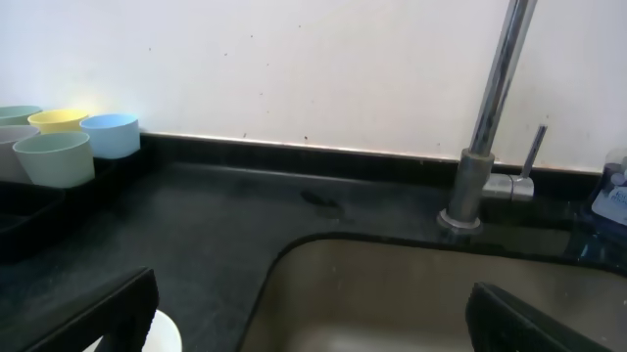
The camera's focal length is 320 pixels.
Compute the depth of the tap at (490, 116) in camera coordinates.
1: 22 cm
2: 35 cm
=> 2: 35 cm
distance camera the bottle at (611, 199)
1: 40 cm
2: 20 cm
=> 1: 40 cm
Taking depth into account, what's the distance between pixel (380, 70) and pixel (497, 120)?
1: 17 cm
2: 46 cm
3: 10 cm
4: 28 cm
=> 1: 17 cm
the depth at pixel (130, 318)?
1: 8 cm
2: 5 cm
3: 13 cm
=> 1: 8 cm
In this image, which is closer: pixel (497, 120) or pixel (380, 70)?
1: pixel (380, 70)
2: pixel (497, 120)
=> 2: pixel (497, 120)
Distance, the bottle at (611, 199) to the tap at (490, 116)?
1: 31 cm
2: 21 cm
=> 2: 21 cm
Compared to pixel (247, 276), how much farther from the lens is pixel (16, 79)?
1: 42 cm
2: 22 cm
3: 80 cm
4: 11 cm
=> 2: 22 cm
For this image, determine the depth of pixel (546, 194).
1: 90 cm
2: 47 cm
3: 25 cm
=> 2: 47 cm
